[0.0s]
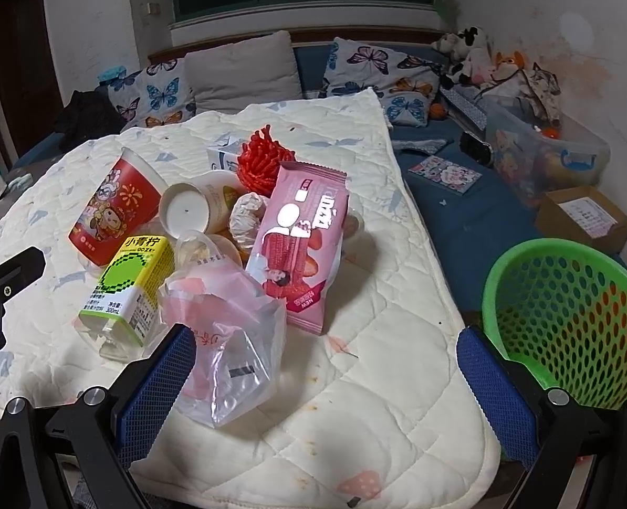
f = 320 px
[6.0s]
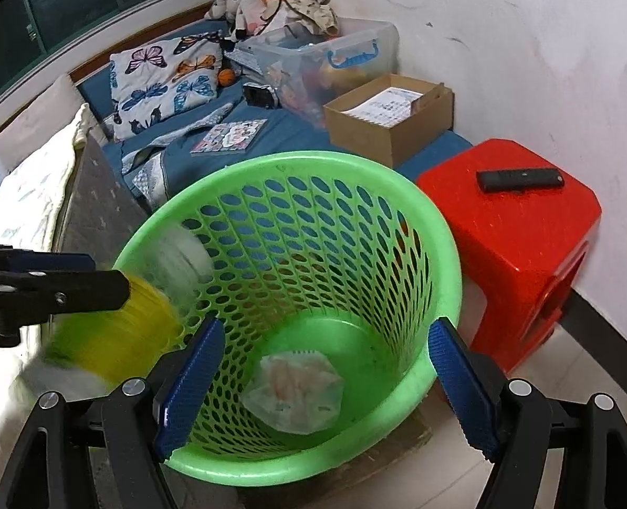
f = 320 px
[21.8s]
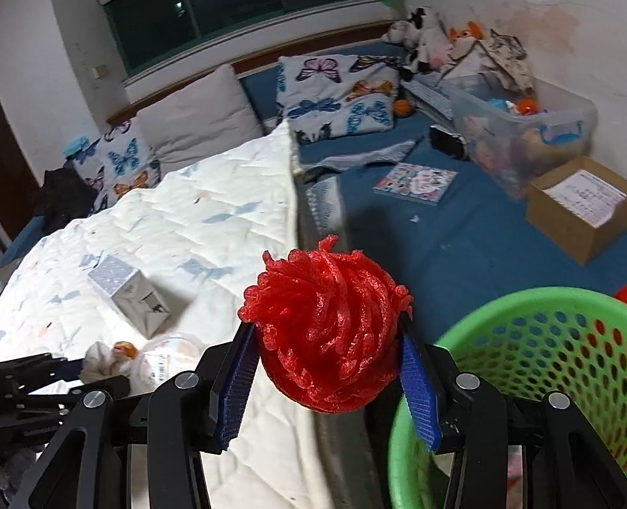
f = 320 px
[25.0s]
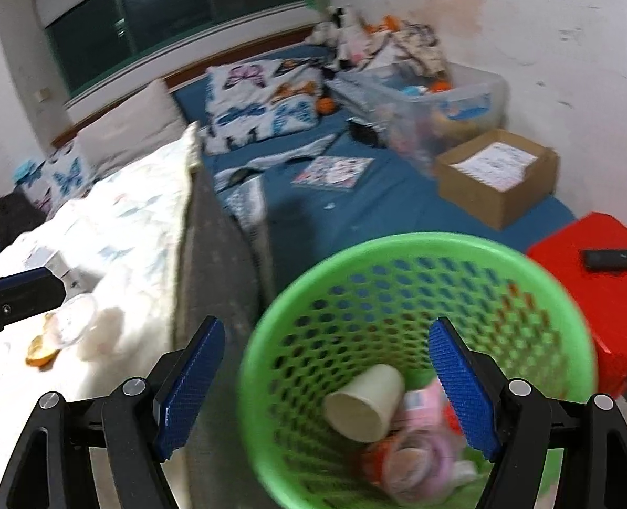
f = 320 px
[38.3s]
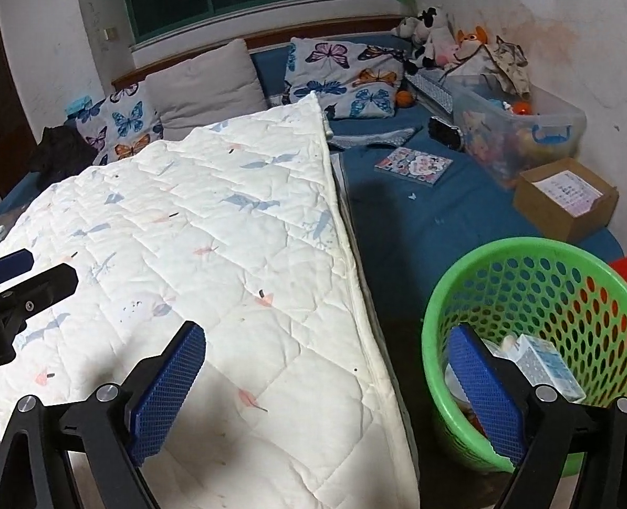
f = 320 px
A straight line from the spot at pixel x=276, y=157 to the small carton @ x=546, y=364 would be 47 cm long.
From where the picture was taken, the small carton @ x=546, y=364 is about 28 cm away.
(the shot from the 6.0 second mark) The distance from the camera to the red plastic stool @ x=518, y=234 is 39 cm.
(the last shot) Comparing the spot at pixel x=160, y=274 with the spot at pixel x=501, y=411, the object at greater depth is the spot at pixel x=160, y=274.
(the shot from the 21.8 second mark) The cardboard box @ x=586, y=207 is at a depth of 54 cm.
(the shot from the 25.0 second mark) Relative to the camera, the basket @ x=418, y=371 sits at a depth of 42 cm.
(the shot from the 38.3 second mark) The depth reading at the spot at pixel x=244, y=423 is 20 cm.
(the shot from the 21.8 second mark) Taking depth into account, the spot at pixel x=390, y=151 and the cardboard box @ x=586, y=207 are 69 cm apart.
